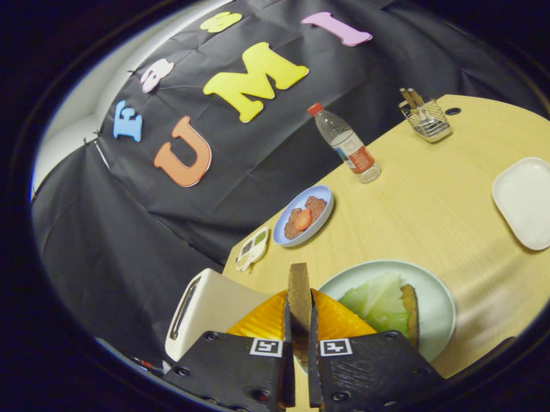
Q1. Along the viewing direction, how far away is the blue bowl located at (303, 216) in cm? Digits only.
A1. 49.0

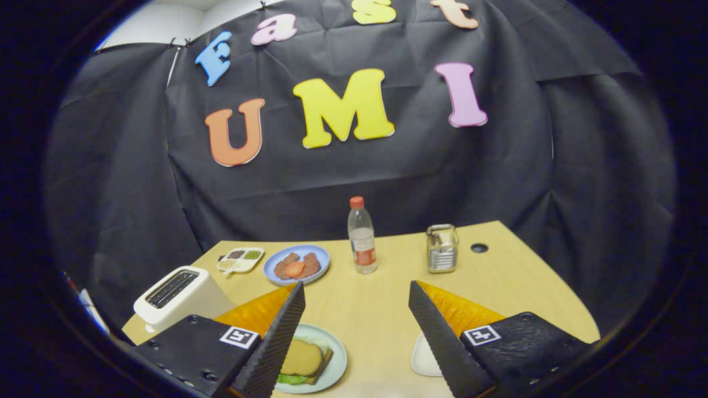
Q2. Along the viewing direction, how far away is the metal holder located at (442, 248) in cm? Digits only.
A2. 49.3

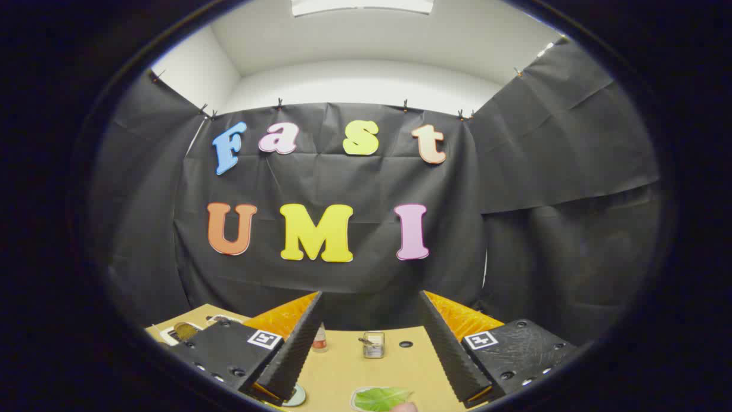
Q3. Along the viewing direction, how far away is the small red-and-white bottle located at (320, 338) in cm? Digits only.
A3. 49.8

